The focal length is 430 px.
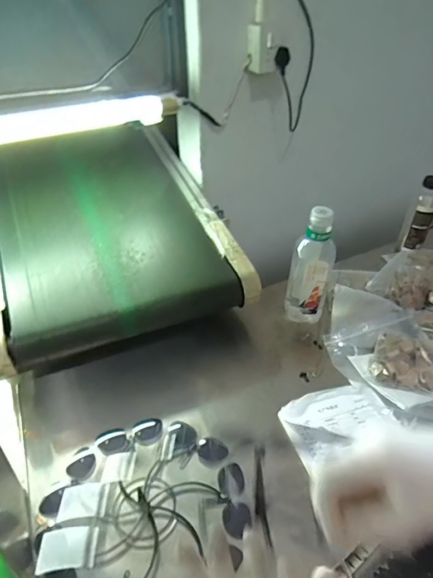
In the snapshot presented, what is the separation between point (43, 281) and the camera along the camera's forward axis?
75.5 cm

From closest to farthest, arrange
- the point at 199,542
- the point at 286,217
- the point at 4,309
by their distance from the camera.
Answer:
the point at 199,542, the point at 4,309, the point at 286,217

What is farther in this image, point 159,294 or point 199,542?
point 159,294

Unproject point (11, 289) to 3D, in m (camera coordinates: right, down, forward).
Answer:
(-0.354, 0.000, 0.734)

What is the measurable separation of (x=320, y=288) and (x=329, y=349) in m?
0.12

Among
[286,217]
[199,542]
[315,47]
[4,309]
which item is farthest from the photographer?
[286,217]

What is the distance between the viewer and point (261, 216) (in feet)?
3.81

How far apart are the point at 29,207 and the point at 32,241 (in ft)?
0.36

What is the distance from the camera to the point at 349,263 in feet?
3.44

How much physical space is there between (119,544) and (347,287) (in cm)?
62.9

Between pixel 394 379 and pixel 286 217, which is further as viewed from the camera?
pixel 286 217

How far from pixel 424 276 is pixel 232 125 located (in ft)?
1.77

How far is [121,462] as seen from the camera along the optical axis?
0.65 m

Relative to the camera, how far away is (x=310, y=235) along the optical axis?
30.51 inches

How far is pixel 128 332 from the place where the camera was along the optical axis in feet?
2.43

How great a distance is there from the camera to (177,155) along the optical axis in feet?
3.46

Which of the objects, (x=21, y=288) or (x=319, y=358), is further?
(x=319, y=358)

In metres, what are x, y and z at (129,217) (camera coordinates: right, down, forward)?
(-0.181, -0.150, 0.892)

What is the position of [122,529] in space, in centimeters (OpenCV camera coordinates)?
(-12.5, 31.9, 56.4)

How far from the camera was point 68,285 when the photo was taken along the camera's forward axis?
0.76m

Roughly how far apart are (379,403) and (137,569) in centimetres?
43.7

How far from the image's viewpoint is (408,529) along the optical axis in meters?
0.28

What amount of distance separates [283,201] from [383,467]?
0.94 m
